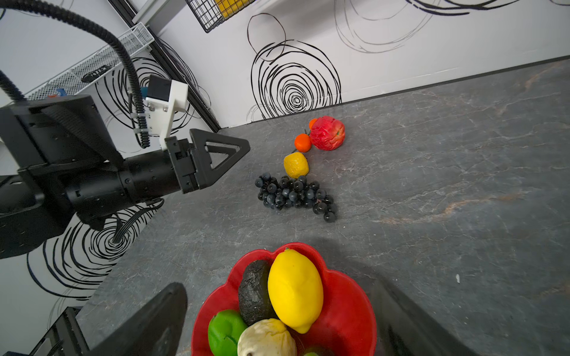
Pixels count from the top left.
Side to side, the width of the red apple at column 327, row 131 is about 7 cm.
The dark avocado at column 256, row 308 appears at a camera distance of 26 cm.
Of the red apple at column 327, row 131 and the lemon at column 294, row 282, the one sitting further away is the red apple.
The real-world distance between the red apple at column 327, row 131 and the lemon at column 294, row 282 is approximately 29 cm.
